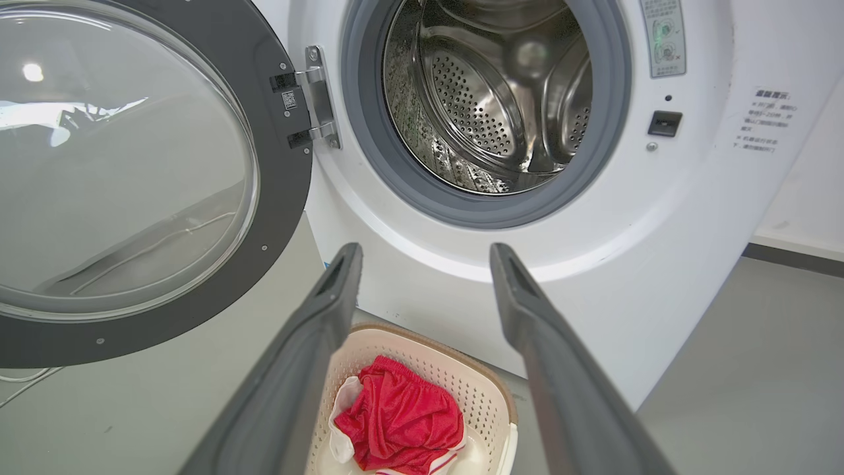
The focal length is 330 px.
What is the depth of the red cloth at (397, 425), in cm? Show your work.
True size ~ 15.6 cm
Edge pixels: (355, 401), (445, 453)
Apparent size = sqrt((445 - 355)**2 + (453 - 401)**2) = 104 px
Depth = focal length * true size / apparent size = 330 * 15.6 / 104 = 49.5 cm
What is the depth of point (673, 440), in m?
0.505
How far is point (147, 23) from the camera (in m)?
0.305
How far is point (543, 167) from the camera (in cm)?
76.4
